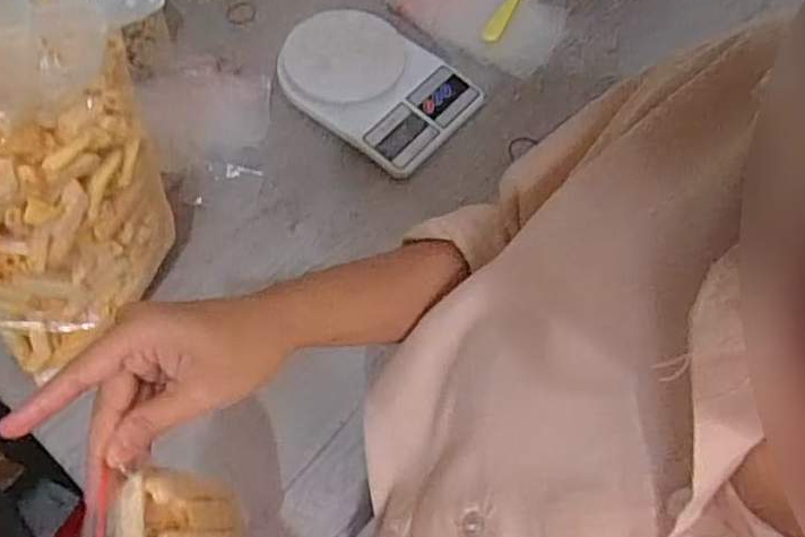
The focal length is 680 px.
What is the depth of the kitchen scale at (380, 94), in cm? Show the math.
Endpoints: (292, 29), (447, 139)
True size ≈ 20.9 cm
Size in the image = √((447 - 292)² + (139 - 29)²) = 190 px
Depth = focal length · true size / size in the image = 680 · 20.9 / 190 = 74.8 cm
